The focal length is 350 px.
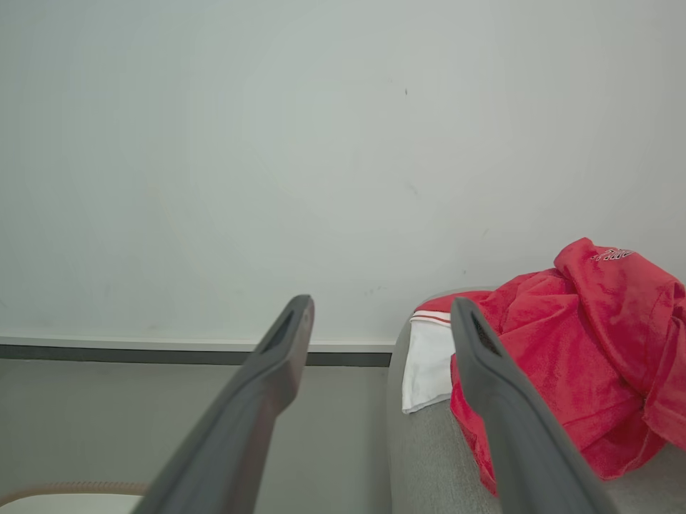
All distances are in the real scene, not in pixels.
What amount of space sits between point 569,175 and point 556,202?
0.06 m

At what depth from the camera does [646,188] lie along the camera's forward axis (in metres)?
0.62

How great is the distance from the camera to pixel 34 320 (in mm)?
853

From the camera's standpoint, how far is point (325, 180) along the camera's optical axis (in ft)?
2.23

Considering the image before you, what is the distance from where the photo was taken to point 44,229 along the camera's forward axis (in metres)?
0.76

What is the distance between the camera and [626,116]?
58.3 centimetres

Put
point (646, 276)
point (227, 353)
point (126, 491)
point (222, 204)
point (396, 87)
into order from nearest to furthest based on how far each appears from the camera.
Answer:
point (646, 276) < point (126, 491) < point (396, 87) < point (222, 204) < point (227, 353)

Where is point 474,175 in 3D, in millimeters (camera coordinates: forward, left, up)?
(649, -246, 155)

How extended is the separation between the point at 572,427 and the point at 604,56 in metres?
0.64

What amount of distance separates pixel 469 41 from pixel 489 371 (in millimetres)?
648

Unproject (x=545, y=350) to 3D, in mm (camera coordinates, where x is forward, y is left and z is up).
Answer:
(270, -169, -78)

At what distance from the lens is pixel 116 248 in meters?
0.77

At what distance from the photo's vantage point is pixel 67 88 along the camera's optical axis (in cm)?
65.7

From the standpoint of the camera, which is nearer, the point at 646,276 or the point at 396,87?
the point at 646,276

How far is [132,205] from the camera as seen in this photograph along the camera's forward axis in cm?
72.8

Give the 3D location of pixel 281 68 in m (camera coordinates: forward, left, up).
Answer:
(0.616, 0.100, 0.310)

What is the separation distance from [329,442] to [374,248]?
1.272 ft

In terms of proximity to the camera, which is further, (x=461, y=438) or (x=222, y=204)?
(x=222, y=204)

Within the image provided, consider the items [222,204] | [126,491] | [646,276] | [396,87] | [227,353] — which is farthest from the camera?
[227,353]

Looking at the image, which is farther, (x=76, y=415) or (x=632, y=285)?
(x=76, y=415)

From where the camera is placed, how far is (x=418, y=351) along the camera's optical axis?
0.39 metres

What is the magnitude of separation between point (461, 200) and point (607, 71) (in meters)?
0.32

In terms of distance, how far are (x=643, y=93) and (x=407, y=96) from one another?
0.42 metres
